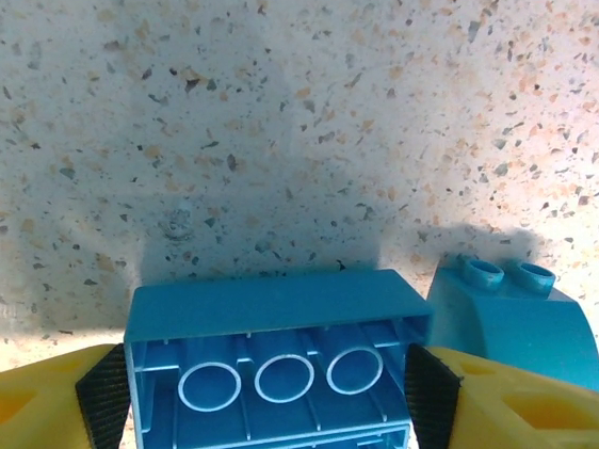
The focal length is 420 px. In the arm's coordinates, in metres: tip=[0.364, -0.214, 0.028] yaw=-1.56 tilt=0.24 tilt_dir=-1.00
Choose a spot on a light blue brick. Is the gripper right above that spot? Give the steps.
Light blue brick: pixel (273, 385)
Spot straight below the gripper: (267, 366)
Error right in the image ≈ 0.000 m
Error up in the image ≈ 0.000 m
Image right, in the arm's axes = (cos(yaw), sin(yaw)) = (cos(-1.56), sin(-1.56)) = (0.011, -1.000)
Image up, in the arm's axes = (-sin(yaw), cos(yaw)) = (1.000, 0.011)
Move = error right × image right + error up × image up = 0.000 × (0.011, -1.000) + 0.000 × (1.000, 0.011) = (0.000, 0.000) m
Target = tip + move = (0.364, -0.214) + (0.000, 0.000) = (0.364, -0.214) m
Distance to move = √(0.000² + 0.000²) = 0.000 m
Lined up (within 0.02 m)? 0.000 < 0.02, so yes
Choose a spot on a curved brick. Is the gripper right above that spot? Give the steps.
Curved brick: pixel (514, 315)
Spot straight below the gripper: (267, 366)
Error right in the image ≈ 0.059 m
Error up in the image ≈ 0.008 m
Image right, in the arm's axes = (cos(yaw), sin(yaw)) = (cos(-1.56), sin(-1.56)) = (0.011, -1.000)
Image up, in the arm's axes = (-sin(yaw), cos(yaw)) = (1.000, 0.011)
Move = error right × image right + error up × image up = 0.059 × (0.011, -1.000) + 0.008 × (1.000, 0.011) = (0.009, -0.059) m
Target = tip + move = (0.364, -0.214) + (0.009, -0.059) = (0.373, -0.273) m
Distance to move = √(0.009² + (-0.059)²) = 0.060 m
Lined up (within 0.02 m)? 0.060 ≥ 0.02, so no
